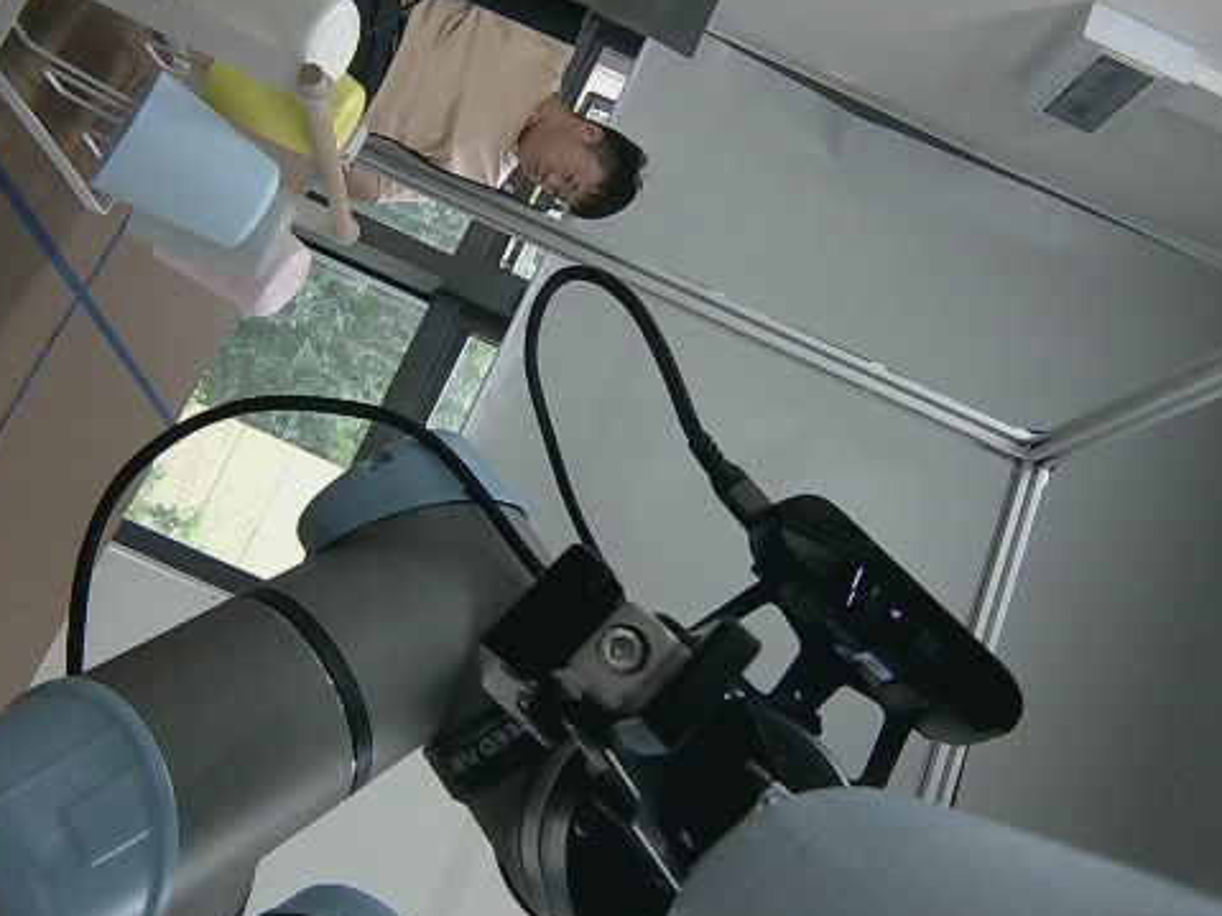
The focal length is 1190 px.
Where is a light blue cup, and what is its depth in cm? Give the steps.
Pixel: (182, 167)
Opposite edges: (164, 221), (225, 120)
Span in the image = sqrt((225 - 164)^2 + (221 - 120)^2) = 118 px
True span: about 6.5 cm
Depth = focal length * true span / span in the image = 1190 * 6.5 / 118 = 65.6 cm
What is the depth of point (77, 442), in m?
1.02
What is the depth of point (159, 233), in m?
0.71
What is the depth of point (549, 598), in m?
0.32
